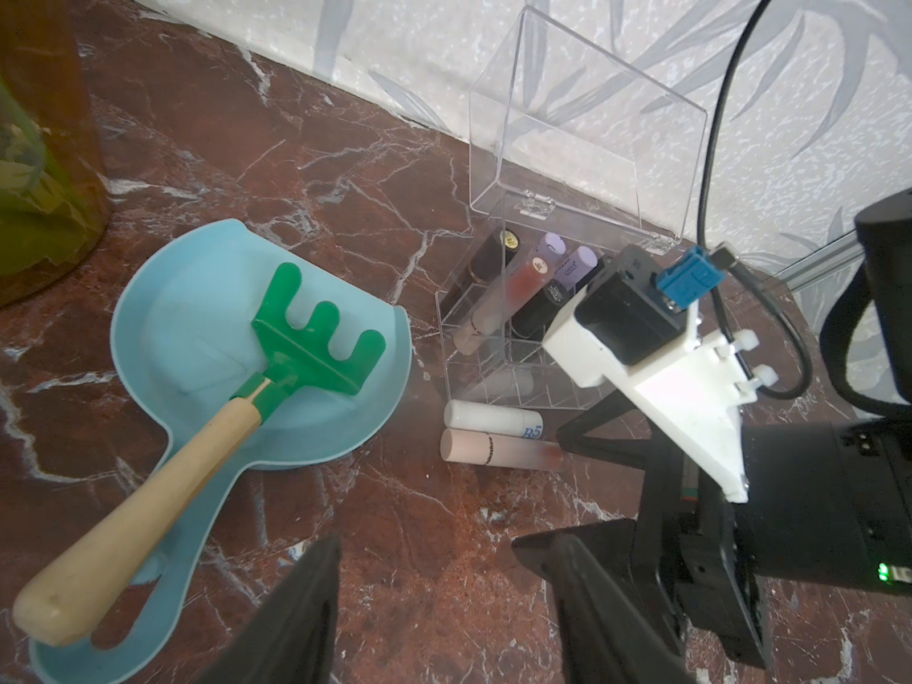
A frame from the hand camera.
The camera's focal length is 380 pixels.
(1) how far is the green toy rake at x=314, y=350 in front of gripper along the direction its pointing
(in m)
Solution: Approximately 0.131 metres.
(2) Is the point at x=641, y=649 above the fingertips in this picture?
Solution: No.
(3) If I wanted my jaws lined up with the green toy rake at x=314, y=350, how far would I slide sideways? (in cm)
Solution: Just about 7.4 centimetres to the left.
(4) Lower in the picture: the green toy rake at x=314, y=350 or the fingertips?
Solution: The fingertips are lower in the picture.
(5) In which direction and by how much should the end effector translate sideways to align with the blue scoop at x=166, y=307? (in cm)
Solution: Looks like 15.1 centimetres to the left.
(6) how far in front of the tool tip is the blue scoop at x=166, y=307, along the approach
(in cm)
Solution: About 13.1 centimetres.
